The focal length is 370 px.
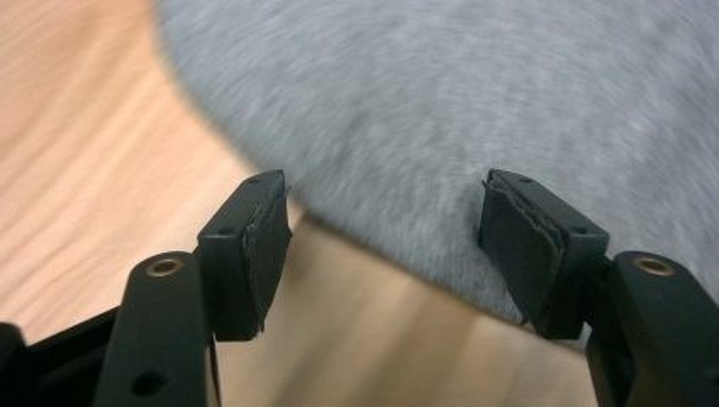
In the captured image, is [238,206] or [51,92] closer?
[238,206]

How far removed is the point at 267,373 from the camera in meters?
0.096

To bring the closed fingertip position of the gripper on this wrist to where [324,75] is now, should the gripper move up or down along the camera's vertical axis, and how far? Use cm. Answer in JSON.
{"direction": "up", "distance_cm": 4.5}

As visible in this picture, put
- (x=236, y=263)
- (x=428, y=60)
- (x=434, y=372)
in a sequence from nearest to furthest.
(x=236, y=263), (x=434, y=372), (x=428, y=60)

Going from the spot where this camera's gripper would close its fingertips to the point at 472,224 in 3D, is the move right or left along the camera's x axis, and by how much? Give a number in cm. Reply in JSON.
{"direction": "right", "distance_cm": 2.0}

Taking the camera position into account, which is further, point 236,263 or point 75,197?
point 75,197

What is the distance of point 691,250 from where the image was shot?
0.097m

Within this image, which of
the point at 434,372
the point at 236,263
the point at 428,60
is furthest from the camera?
the point at 428,60

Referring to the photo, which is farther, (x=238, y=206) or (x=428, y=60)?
(x=428, y=60)

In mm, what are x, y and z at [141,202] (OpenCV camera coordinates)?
(-66, 0, 111)

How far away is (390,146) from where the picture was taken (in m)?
0.103

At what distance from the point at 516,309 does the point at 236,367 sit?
77mm

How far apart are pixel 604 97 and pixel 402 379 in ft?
0.351

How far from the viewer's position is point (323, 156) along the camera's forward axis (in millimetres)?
101

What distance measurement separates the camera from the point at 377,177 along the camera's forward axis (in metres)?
0.101

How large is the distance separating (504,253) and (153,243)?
9.6 cm

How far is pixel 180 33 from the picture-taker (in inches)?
4.81

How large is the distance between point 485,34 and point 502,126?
39 millimetres

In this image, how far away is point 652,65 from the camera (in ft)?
0.412

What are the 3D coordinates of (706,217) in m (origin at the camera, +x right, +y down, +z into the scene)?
(0.096, 0.004, 0.100)

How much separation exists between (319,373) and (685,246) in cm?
10.3

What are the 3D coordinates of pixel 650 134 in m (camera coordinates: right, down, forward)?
(0.089, -0.021, 0.110)

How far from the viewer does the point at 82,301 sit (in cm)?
10.1

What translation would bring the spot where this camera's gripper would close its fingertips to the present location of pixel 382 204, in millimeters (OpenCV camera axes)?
(-4, -6, -14)

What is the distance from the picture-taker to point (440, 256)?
0.094 metres

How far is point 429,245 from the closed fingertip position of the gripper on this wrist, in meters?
0.020

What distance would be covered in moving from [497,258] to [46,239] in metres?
0.126
